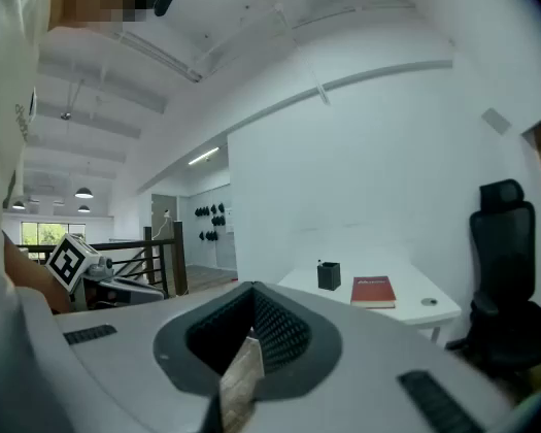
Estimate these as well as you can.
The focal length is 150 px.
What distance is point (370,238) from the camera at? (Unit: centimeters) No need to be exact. 91 cm
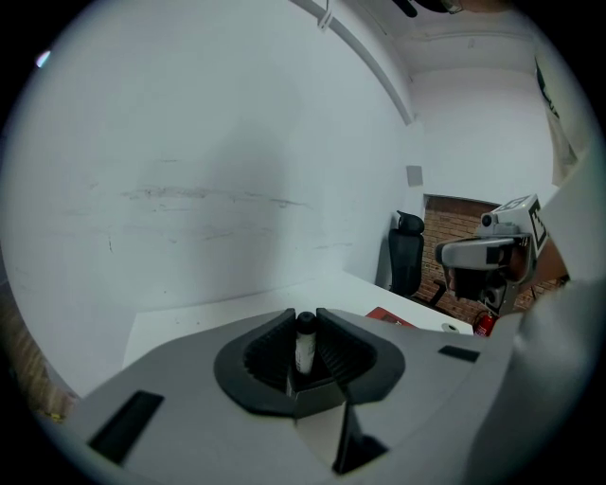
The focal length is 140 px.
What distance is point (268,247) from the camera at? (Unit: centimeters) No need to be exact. 41 cm
